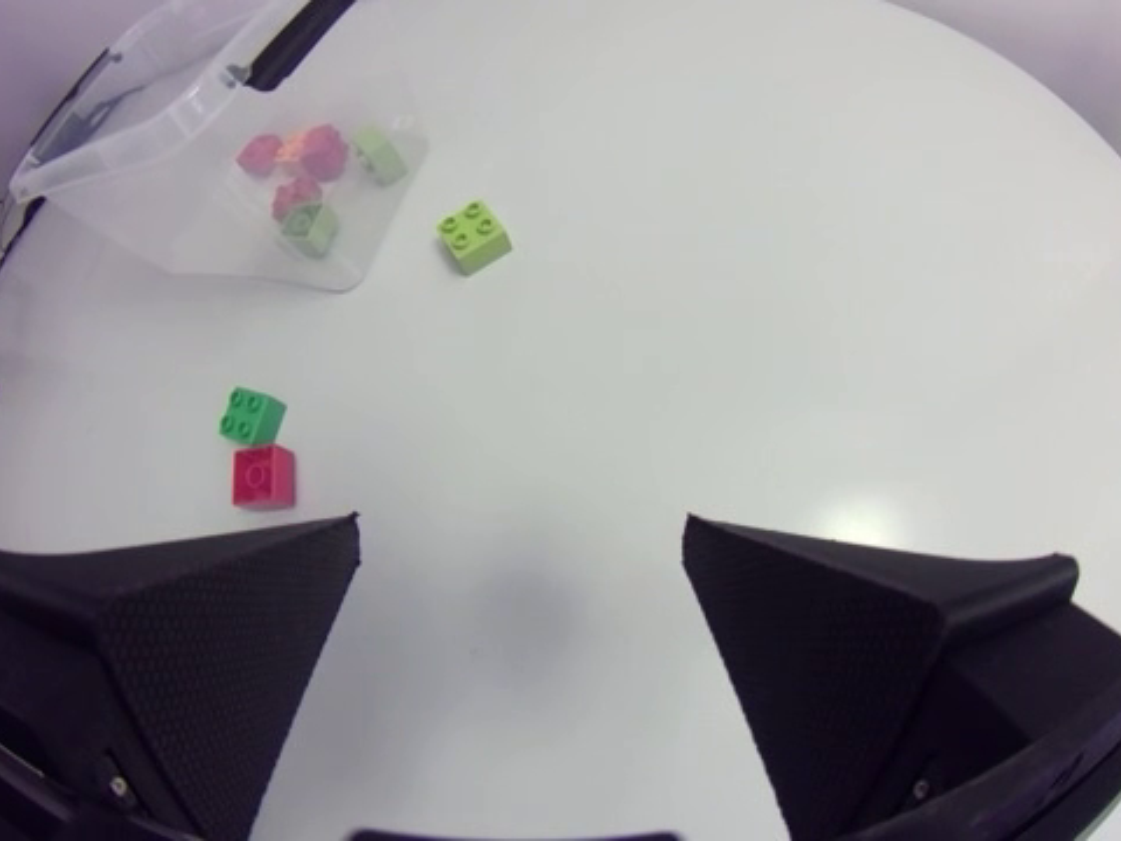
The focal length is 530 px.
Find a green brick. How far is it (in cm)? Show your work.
Pixel: (472, 234)
Endpoints: (449, 252), (499, 222)
Size in pixels = √((499 − 449)² + (252 − 222)²) = 58 px
True size ≈ 3.2 cm
Distance = focal length × true size / size in pixels = 530 × 3.2 / 58 = 29.2 cm
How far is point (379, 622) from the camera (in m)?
0.242
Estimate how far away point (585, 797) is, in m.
0.191
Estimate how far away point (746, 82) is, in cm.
31.7
